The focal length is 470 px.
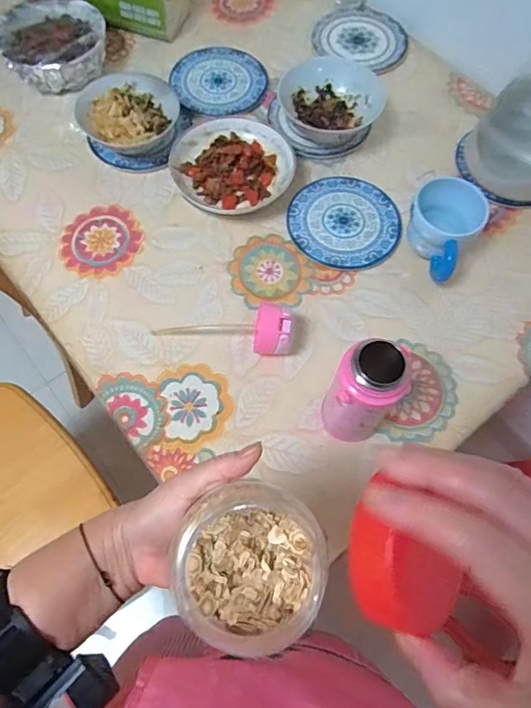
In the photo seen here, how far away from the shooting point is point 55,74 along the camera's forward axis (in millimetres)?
768

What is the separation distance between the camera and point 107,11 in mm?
857

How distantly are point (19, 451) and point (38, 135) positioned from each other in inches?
22.27

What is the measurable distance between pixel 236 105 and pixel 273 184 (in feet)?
0.657

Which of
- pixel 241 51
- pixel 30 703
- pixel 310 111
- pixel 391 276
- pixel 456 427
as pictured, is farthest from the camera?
pixel 241 51

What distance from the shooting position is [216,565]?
0.270m

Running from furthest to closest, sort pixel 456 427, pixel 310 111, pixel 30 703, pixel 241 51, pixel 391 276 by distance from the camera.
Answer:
pixel 241 51
pixel 310 111
pixel 391 276
pixel 456 427
pixel 30 703

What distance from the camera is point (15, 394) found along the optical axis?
3.027 feet

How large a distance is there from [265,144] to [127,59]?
33.9cm

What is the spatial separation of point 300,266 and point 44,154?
17.73 inches

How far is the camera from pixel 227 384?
59.7 centimetres

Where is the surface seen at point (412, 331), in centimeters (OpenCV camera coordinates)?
(20.2, -3.0, 65.5)

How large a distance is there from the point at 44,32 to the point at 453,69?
70.8 centimetres

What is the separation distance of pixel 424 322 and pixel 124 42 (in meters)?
0.747

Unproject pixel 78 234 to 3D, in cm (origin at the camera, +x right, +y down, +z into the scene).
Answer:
(-27.5, -17.5, 69.0)

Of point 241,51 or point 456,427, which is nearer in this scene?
point 456,427

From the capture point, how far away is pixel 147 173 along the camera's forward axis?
740mm

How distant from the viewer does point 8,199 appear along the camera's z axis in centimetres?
71.6

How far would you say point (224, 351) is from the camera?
615 mm

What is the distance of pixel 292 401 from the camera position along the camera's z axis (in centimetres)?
60.0

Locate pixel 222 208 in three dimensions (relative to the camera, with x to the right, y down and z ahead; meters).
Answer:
(-0.064, -0.214, 0.702)

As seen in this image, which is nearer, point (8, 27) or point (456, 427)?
point (456, 427)

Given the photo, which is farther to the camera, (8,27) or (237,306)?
(8,27)
